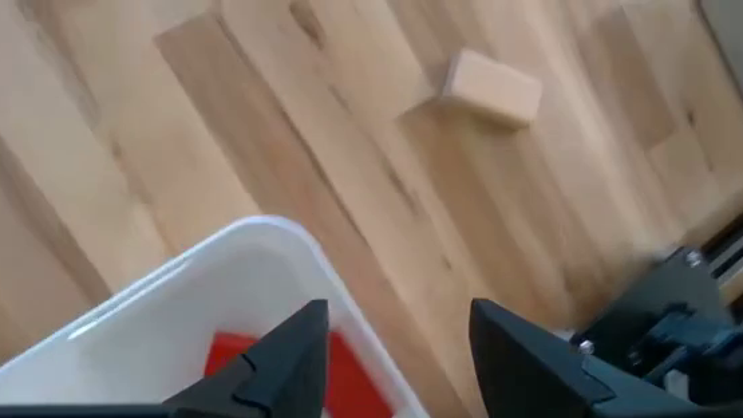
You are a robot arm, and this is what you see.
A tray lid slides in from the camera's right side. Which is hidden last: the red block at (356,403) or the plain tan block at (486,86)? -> the red block
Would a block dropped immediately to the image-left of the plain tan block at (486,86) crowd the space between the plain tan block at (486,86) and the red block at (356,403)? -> yes
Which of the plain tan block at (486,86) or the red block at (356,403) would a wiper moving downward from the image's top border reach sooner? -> the plain tan block
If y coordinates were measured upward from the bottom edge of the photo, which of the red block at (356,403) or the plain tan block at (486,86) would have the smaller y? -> the red block
